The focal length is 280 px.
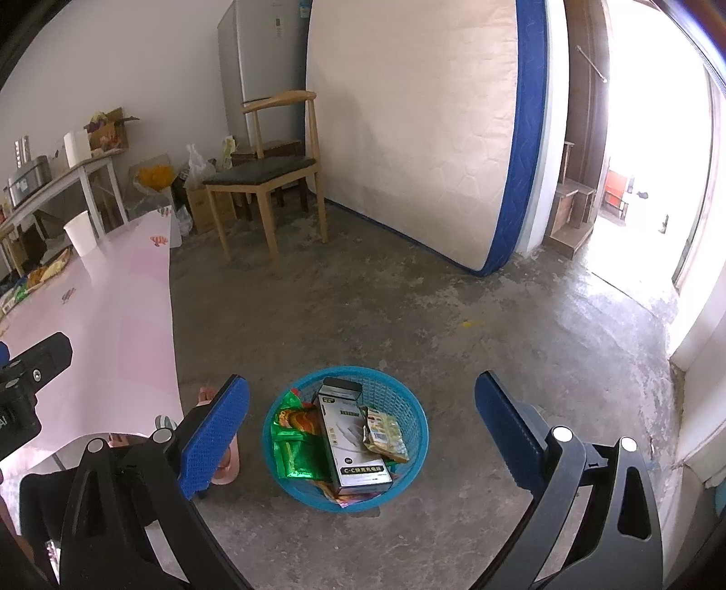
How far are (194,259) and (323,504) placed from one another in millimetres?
1386

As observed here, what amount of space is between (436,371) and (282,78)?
6.580 ft

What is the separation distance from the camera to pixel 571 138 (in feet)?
4.054

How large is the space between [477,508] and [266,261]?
1.199 metres

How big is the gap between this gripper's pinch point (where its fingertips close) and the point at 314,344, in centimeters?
70.7

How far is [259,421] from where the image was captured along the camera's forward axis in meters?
0.618

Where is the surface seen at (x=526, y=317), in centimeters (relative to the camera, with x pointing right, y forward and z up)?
(58.1, 85.1, -6.0)

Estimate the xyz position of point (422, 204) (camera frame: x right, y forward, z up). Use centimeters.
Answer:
(26.3, 111.3, 40.4)

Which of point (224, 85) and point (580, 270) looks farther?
point (224, 85)

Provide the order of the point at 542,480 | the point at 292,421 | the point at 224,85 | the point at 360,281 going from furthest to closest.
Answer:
the point at 224,85, the point at 360,281, the point at 292,421, the point at 542,480

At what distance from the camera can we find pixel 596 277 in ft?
3.333

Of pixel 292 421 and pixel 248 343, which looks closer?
pixel 292 421

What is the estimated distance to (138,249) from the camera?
356 millimetres

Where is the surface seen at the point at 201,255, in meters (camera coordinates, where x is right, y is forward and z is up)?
(-0.856, 1.324, 0.243)

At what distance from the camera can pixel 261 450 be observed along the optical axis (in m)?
0.555

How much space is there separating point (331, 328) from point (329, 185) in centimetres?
112.2

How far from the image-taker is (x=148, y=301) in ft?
0.905

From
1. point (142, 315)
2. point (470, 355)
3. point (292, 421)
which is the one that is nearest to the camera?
point (142, 315)

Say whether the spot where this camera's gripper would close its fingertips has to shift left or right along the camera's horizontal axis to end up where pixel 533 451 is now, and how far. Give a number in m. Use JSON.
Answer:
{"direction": "right", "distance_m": 0.052}

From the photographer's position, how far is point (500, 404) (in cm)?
8.9

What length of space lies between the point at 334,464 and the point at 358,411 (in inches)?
5.37

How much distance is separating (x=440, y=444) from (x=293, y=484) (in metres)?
0.368

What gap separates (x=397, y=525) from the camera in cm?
41.9

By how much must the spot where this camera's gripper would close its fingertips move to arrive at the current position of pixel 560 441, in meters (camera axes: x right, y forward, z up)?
(0.059, -0.070, -0.006)

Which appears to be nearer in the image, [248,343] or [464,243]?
[248,343]

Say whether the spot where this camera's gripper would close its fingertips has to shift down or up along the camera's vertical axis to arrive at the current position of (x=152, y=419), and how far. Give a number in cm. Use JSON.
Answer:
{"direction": "down", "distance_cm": 5.9}

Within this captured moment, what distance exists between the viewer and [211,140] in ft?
6.179
